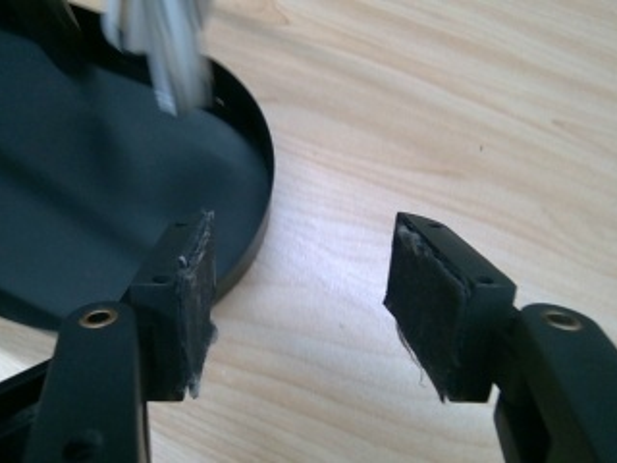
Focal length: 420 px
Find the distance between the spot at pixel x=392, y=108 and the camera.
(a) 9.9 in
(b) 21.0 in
(a) 9.9 in
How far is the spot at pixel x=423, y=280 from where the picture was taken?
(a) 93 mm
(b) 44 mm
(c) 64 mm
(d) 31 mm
(a) 93 mm
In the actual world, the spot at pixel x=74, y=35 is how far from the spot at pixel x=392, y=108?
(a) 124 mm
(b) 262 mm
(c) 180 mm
(c) 180 mm
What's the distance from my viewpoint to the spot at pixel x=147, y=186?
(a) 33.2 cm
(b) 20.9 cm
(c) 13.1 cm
(b) 20.9 cm
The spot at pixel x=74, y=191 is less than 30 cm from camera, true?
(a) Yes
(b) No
(a) Yes
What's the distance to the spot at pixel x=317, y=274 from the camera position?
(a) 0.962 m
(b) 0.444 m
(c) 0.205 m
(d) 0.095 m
(c) 0.205 m
